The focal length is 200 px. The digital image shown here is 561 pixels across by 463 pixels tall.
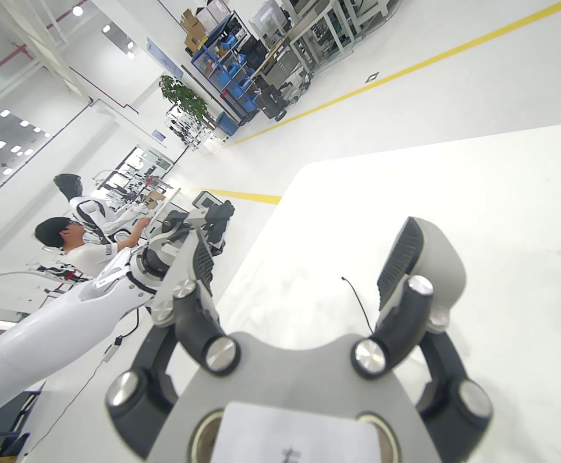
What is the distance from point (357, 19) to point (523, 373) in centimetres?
419.1

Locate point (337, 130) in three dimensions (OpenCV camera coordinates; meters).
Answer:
(0.419, -0.896, 2.025)

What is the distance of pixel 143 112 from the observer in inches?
212.66

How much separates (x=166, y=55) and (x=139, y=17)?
620 mm

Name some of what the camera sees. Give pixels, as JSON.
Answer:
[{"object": "zip tie", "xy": [359, 304]}]

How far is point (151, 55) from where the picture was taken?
13.726 ft

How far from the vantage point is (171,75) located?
4.825 m

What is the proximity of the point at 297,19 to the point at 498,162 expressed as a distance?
15.037 feet

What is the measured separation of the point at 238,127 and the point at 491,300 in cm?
597.0

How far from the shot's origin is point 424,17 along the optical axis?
2110 mm

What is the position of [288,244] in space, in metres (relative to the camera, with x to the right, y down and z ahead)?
(-0.022, 0.067, 0.462)

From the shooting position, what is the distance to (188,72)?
13.955ft

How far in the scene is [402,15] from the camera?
249.5cm

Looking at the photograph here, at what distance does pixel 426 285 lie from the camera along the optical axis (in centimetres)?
7.1

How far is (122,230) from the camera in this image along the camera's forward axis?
2290 millimetres

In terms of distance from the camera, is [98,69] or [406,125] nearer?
[406,125]

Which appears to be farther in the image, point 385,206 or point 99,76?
point 99,76

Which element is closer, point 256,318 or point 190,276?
point 190,276
